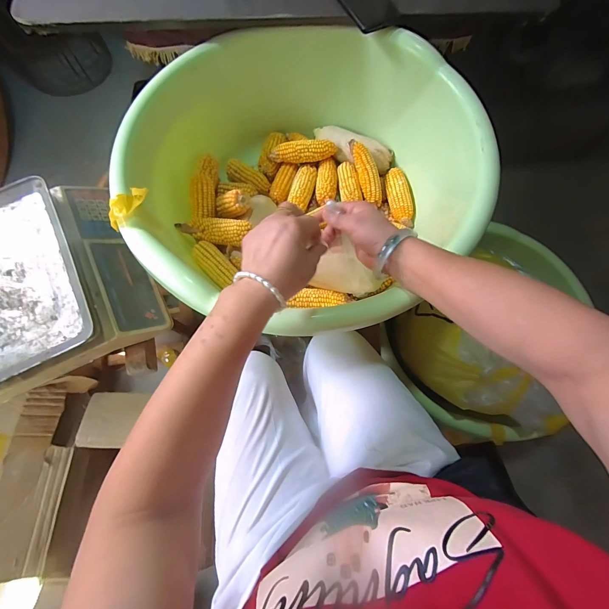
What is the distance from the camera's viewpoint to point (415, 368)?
28.64 inches

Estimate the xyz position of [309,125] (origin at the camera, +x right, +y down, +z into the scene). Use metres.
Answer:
(0.011, -0.407, 0.682)

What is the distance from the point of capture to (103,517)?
0.207 m

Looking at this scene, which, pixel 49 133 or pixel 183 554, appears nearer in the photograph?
pixel 183 554

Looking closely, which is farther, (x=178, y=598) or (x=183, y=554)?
(x=183, y=554)

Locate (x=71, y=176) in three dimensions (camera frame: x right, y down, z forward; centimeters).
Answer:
(-98.1, -54.2, 126.4)

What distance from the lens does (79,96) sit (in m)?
1.229

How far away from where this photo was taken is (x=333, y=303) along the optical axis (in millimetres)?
506

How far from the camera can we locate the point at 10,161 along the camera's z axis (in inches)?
45.03

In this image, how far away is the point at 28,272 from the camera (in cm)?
51.0

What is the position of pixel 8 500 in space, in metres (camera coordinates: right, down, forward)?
(-0.511, 0.339, 0.517)

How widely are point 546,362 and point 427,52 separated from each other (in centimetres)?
52.6

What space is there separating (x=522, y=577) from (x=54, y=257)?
685 millimetres

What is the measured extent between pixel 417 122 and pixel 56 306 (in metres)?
0.724

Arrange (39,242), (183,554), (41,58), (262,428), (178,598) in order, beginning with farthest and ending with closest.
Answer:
(41,58), (39,242), (262,428), (183,554), (178,598)

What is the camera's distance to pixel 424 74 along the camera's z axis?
20.47 inches

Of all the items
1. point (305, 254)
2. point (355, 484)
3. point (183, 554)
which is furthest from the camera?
point (355, 484)

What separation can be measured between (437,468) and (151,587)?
0.331 metres

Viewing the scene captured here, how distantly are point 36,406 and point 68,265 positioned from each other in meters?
0.479

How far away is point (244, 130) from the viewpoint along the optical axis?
0.658 m

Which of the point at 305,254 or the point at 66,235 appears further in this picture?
the point at 66,235

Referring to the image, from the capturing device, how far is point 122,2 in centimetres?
49.2

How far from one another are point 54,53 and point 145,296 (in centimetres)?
124.7
